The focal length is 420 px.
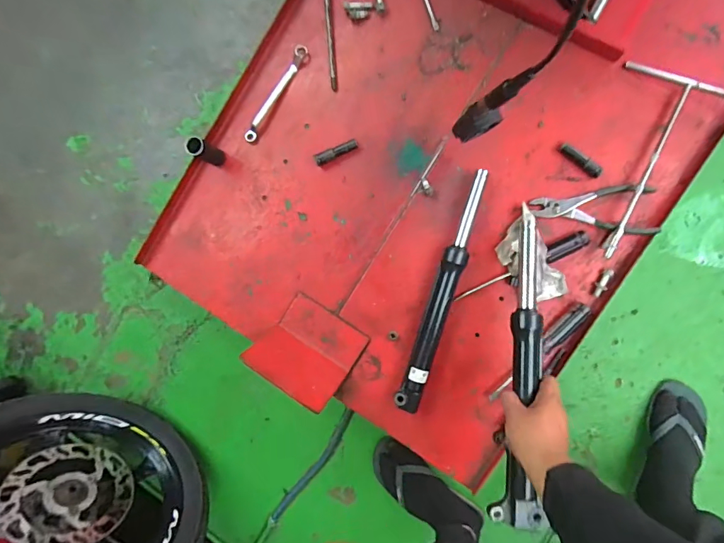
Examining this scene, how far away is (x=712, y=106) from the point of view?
25.51 inches

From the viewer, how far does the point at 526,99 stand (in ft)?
2.19

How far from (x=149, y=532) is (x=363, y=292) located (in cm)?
58.9

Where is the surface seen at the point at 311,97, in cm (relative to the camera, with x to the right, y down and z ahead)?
(-9.0, -31.3, 76.2)

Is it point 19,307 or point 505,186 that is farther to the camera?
point 19,307

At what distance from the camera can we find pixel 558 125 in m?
0.68

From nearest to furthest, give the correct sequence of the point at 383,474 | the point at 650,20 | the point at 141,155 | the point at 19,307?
1. the point at 650,20
2. the point at 383,474
3. the point at 141,155
4. the point at 19,307

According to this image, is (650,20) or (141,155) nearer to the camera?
(650,20)

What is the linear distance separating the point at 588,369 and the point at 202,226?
79.1cm

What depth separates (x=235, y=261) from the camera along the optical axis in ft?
2.55

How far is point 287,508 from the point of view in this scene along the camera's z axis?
953 millimetres

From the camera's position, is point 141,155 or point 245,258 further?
point 141,155

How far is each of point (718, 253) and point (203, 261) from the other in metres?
0.98

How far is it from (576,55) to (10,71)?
1.40m

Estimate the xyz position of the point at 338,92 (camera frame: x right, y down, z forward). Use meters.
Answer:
(-0.042, -0.320, 0.756)

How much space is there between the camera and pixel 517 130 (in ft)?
2.24

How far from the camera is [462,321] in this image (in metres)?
0.71

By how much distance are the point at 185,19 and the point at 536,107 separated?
2.653ft

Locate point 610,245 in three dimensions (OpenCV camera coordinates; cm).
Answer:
(39.1, -4.1, 64.1)

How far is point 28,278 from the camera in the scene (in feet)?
3.56

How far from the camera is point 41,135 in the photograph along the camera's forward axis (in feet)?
3.88

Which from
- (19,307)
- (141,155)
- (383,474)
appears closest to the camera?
(383,474)

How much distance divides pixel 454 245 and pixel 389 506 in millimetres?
669
